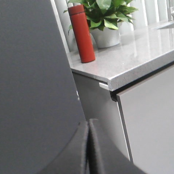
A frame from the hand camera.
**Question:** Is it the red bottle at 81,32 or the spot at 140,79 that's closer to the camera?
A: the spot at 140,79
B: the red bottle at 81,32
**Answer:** A

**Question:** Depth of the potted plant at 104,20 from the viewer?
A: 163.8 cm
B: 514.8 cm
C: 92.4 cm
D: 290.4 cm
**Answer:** C

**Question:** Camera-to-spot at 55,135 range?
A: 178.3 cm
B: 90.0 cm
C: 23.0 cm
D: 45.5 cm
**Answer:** D

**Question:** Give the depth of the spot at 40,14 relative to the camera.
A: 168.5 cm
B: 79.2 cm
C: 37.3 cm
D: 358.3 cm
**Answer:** C

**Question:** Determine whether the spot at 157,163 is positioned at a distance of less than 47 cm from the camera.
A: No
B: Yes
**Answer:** A

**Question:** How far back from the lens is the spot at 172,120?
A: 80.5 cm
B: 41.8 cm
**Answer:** A

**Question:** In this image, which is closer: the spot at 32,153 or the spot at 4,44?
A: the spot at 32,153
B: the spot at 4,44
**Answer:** B

